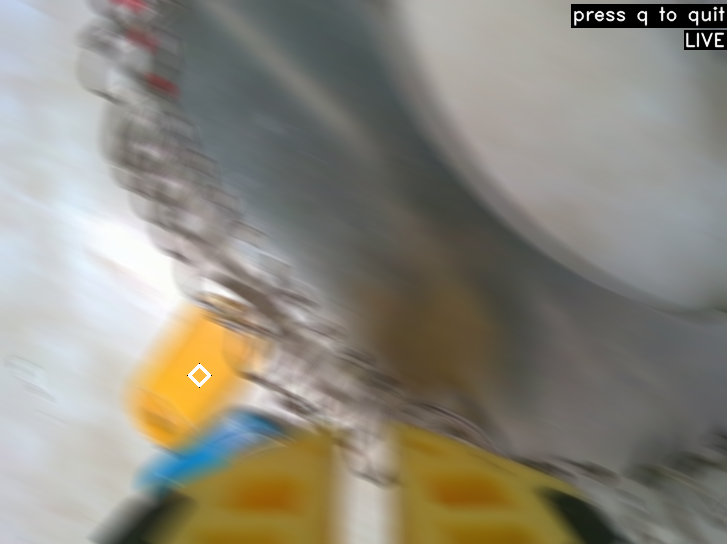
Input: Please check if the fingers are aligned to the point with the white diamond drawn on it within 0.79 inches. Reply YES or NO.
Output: NO.
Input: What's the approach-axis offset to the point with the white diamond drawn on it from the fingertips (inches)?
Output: 1.0 inches.
